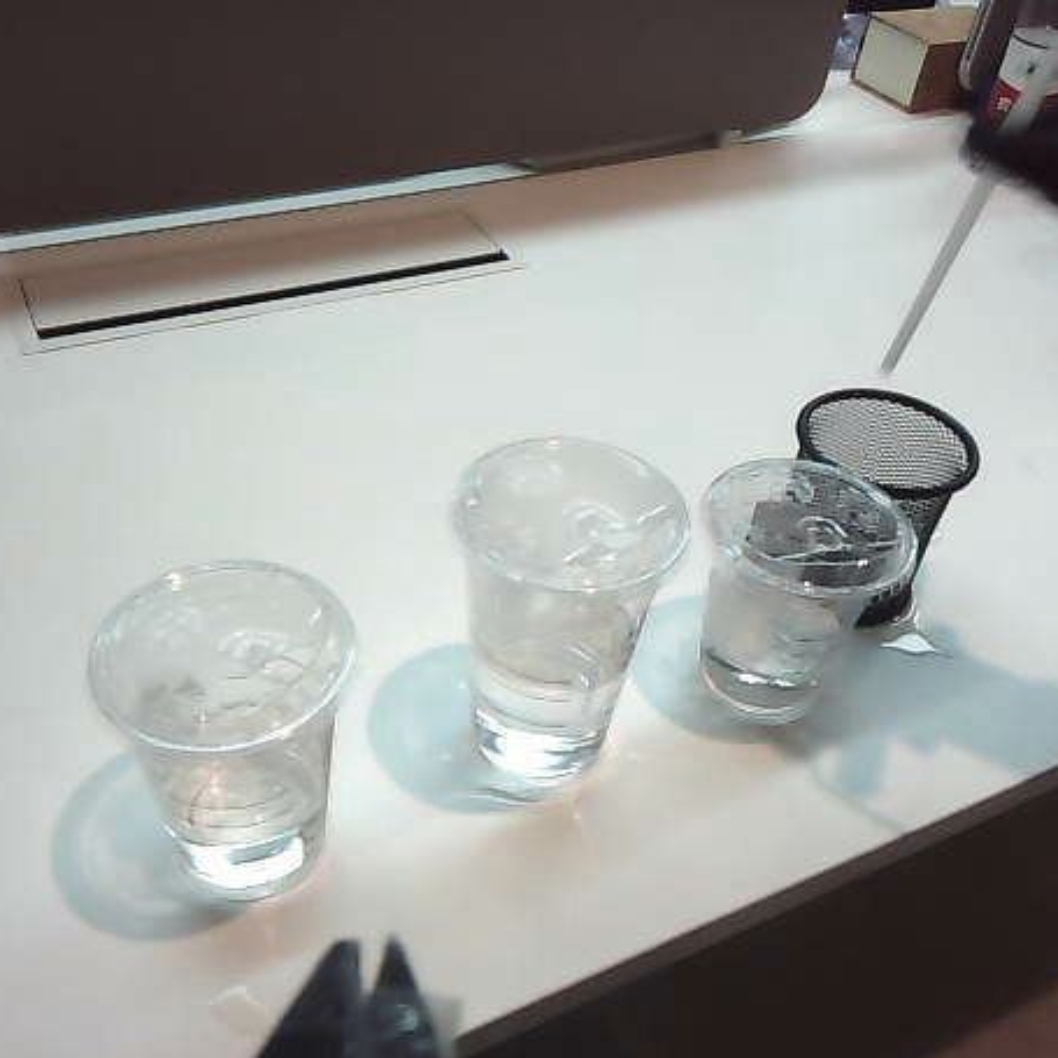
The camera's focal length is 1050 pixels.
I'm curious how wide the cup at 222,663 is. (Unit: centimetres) Around 8.8 cm
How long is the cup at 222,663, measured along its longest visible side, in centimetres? Around 13.0 cm
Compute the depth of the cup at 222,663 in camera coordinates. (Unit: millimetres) Around 386 mm
